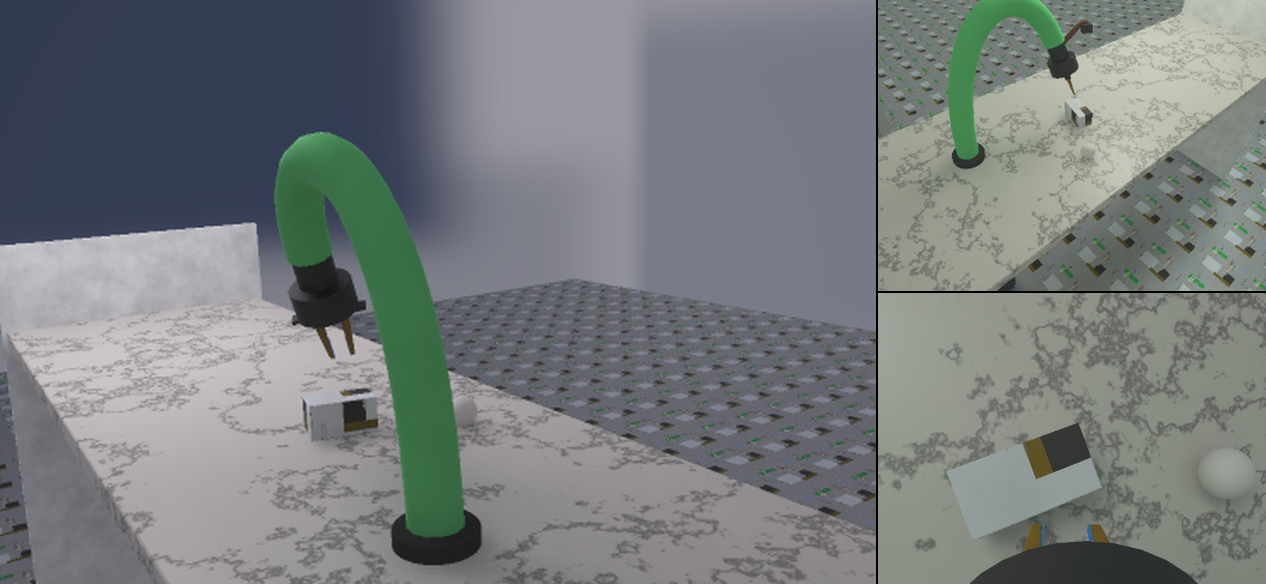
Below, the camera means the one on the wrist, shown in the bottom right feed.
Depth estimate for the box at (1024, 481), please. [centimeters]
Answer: 22.7
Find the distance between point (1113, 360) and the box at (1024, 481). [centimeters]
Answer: 13.8
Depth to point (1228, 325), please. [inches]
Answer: 13.0
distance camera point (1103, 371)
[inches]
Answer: 11.7
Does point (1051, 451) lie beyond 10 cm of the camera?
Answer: yes
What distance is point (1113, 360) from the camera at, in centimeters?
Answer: 30.1
